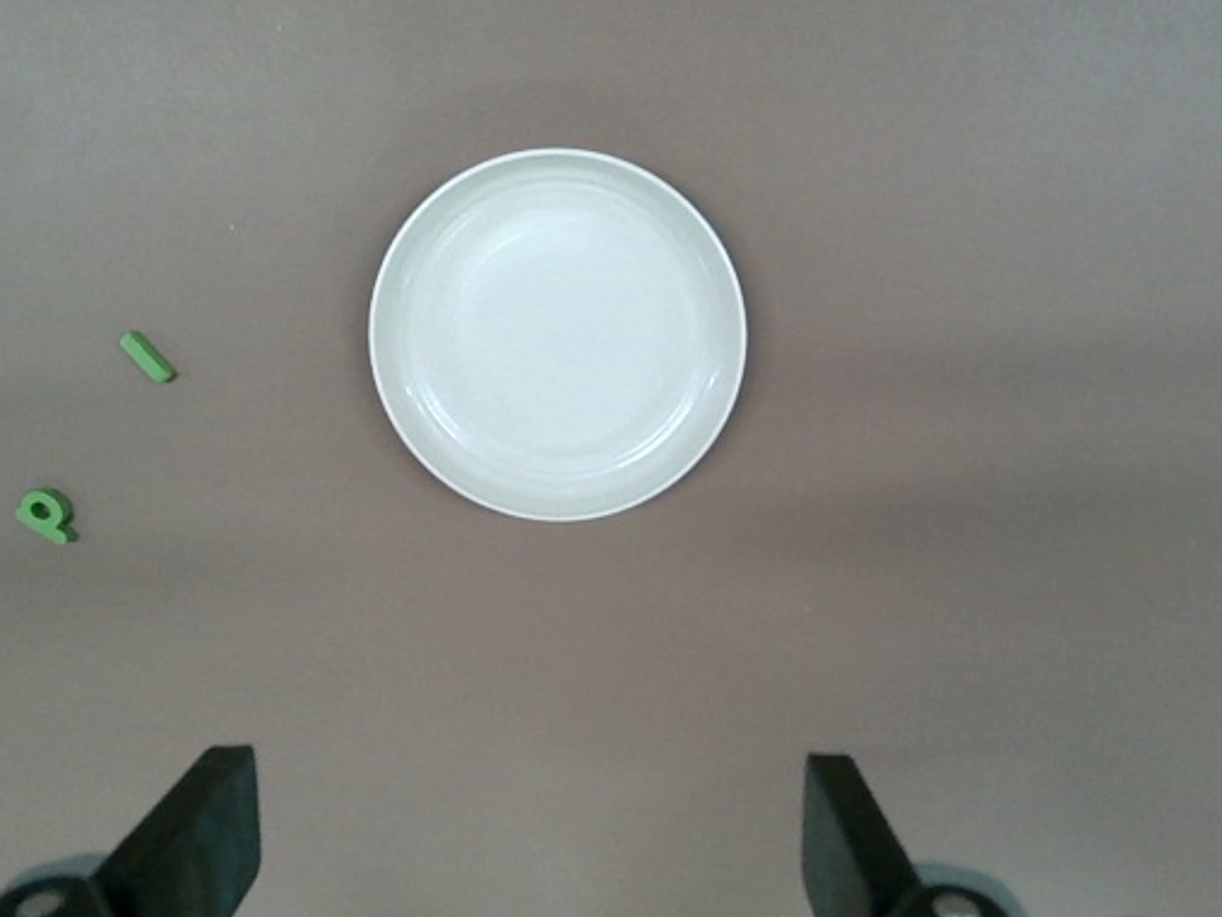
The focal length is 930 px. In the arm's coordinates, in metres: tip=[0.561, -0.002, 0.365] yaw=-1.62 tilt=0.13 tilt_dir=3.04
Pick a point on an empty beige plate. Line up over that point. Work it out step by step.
Empty beige plate: at (559, 335)
Going straight down, the gripper lands at: (577, 384)
Gap right in the picture ≈ -0.009 m
Gap up in the picture ≈ 0.028 m
Picture right, in the arm's axes = (cos(yaw), sin(yaw)) = (cos(-1.62), sin(-1.62)) = (-0.049, -0.999)
Picture up, in the arm's axes = (-sin(yaw), cos(yaw)) = (0.999, -0.049)
Move = gap right × picture right + gap up × picture up = -0.009 × (-0.049, -0.999) + 0.028 × (0.999, -0.049) = (0.028, 0.008) m
Goal = tip + move = (0.561, -0.002) + (0.028, 0.008) = (0.589, 0.006) m
Distance to move = √(0.028² + 0.008²) = 0.029 m
Already lined up (within 0.02 m)? 0.029 ≥ 0.02, so no
